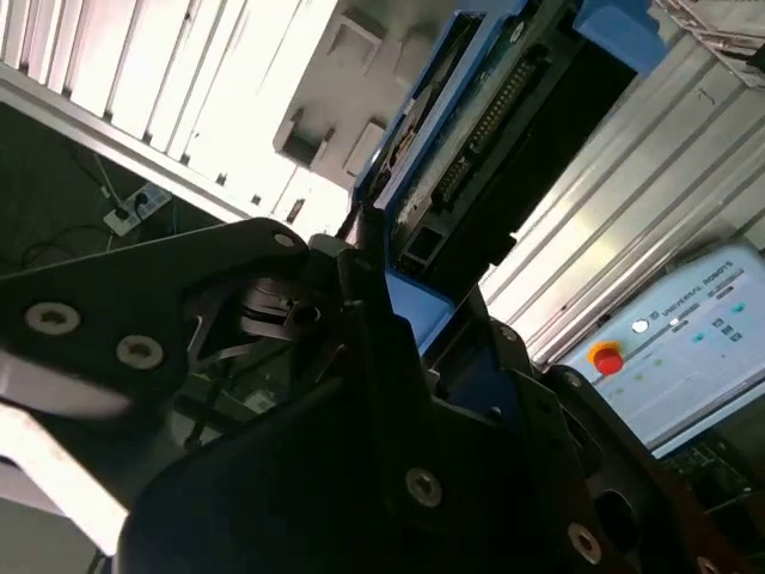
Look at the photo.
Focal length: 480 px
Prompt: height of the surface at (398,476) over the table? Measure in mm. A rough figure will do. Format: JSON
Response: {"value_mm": 421}

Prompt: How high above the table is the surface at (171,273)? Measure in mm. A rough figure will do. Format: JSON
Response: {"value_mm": 392}

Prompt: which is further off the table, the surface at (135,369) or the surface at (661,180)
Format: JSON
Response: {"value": "surface at (135,369)"}

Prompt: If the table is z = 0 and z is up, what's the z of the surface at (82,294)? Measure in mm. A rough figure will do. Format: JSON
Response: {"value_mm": 404}

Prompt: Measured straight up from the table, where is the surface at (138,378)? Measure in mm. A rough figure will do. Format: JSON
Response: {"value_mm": 416}

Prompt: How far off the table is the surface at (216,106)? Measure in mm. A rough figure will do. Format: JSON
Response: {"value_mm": 0}

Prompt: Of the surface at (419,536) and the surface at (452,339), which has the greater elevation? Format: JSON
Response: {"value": "surface at (419,536)"}

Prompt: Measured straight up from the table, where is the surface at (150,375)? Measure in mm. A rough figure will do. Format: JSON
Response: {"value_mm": 414}

